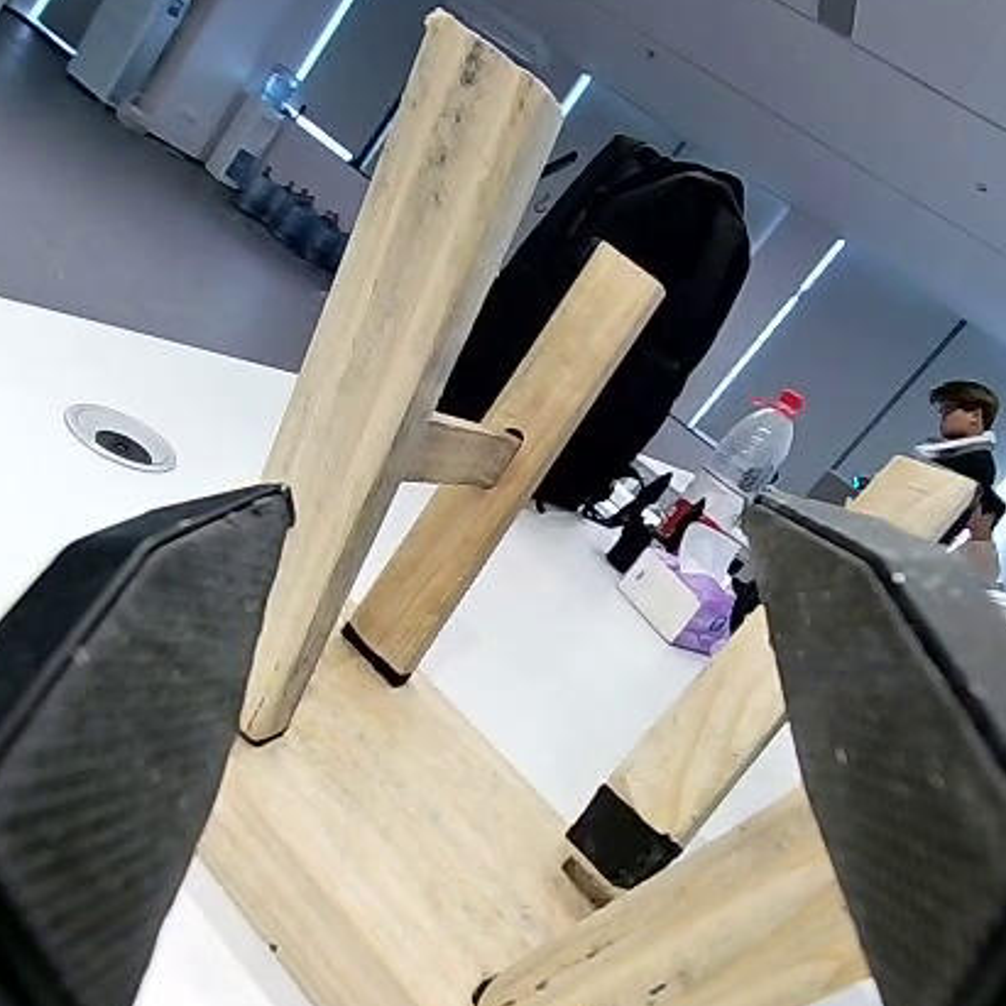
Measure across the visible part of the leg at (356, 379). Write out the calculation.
Real size ≈ 3.8 cm
Opposite edges: (304, 360), (430, 406)
Apparent size = √((430 − 304)² + (406 − 360)²) = 134 px
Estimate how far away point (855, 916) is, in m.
0.07
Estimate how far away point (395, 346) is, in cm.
19.7
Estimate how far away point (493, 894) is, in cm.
26.2
